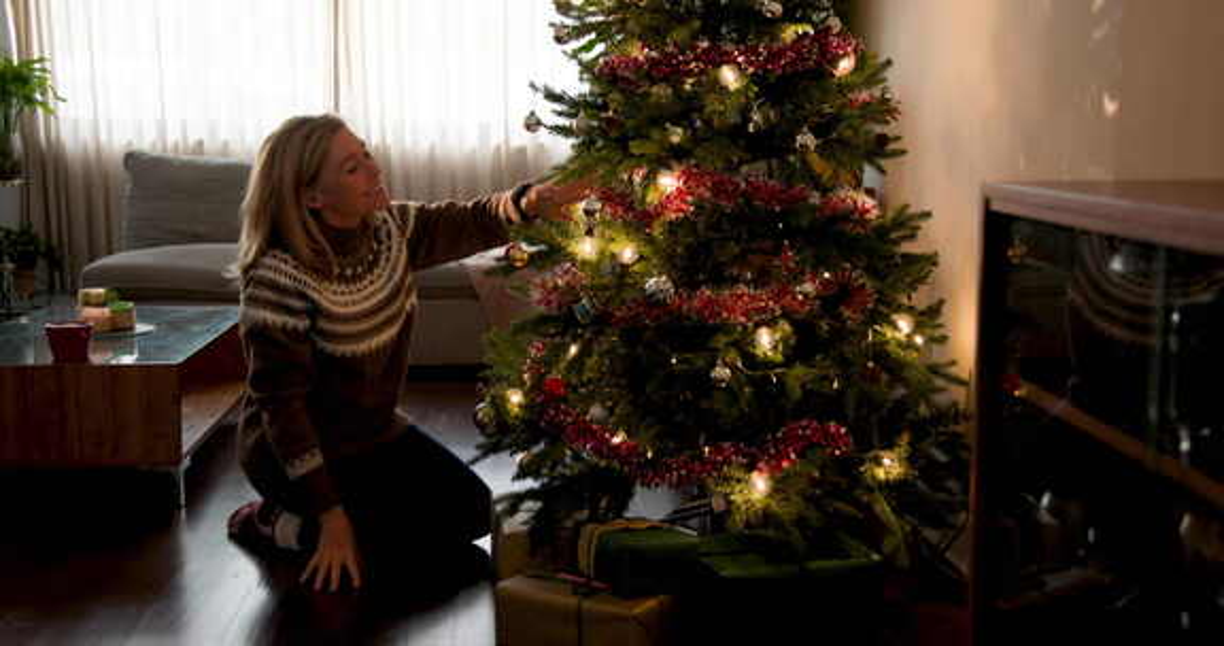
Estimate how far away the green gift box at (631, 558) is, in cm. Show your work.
Edge pixels: (577, 550), (695, 565)
True span ~ 22.0 cm
Span in the image = sqrt((695 - 577)**2 + (565 - 550)**2) = 119 px
Focal length ~ 1420 px
Distance = focal length * true span / span in the image = 1420 * 22.0 / 119 = 262.5 cm
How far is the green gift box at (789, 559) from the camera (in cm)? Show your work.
Edge pixels: (697, 555), (881, 564)
True span ~ 34.7 cm
Span in the image = sqrt((881 - 697)**2 + (564 - 555)**2) = 184 px
Distance = focal length * true span / span in the image = 1420 * 34.7 / 184 = 267.8 cm
